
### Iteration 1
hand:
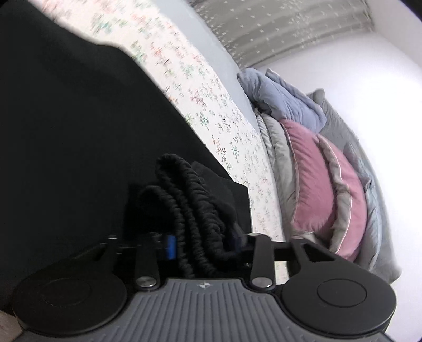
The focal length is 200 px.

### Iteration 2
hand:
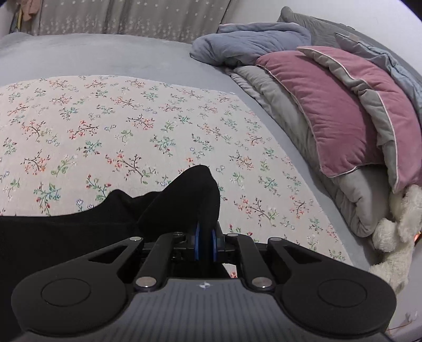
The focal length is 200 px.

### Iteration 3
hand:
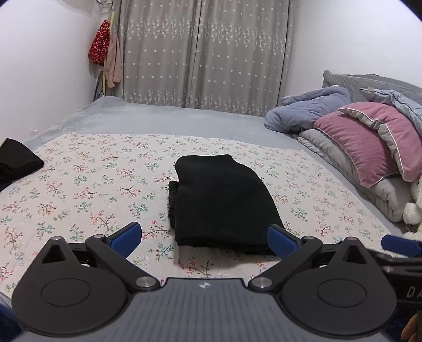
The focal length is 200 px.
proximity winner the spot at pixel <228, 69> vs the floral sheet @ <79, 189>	floral sheet @ <79, 189>
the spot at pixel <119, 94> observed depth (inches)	83.1
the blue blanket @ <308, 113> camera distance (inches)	38.3
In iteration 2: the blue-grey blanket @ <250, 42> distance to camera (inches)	26.6
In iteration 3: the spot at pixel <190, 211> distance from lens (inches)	11.5
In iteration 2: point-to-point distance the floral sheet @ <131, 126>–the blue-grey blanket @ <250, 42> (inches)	27.6
